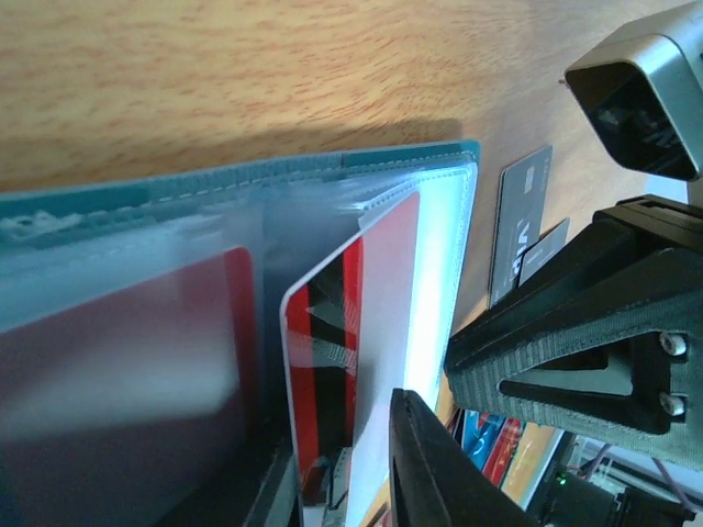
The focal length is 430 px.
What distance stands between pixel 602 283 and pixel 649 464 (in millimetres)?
812

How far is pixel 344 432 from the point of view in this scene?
0.100 metres

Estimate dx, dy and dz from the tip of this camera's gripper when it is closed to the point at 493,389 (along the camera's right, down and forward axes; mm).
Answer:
(46, 8, 43)

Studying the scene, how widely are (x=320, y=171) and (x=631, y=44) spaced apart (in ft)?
0.316

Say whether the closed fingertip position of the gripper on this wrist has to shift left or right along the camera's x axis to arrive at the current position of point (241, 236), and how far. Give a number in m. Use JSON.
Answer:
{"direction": "left", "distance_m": 0.020}

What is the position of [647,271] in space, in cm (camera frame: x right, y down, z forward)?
(8.6, 0.3, 12.2)

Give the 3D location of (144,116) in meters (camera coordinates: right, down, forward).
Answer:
(-0.028, -0.020, 0.060)

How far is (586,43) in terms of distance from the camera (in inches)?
7.93

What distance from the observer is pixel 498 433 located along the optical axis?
238mm

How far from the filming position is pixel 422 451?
67mm

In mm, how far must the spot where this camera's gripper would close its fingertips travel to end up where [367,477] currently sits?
40

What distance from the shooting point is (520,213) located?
7.42 inches

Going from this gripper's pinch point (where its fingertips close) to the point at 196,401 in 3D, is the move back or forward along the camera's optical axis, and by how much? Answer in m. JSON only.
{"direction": "back", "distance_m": 0.018}

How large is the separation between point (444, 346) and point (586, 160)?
7.23 inches

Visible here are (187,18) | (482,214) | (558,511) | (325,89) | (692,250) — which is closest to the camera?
(187,18)

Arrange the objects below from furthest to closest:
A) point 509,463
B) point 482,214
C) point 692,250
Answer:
point 509,463
point 482,214
point 692,250

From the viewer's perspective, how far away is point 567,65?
0.189m

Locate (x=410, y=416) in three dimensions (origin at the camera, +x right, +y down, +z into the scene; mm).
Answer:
(12, 29, 80)

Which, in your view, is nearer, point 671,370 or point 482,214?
point 671,370

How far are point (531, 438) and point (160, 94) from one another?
0.399 metres

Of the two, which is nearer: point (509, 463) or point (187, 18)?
point (187, 18)

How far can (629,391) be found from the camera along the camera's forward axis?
0.146m

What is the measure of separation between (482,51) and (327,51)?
2.66 inches

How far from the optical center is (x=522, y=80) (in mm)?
156

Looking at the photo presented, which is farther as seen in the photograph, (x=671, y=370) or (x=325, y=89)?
(x=671, y=370)

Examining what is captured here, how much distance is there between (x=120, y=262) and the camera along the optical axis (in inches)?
2.44

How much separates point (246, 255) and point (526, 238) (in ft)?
0.535
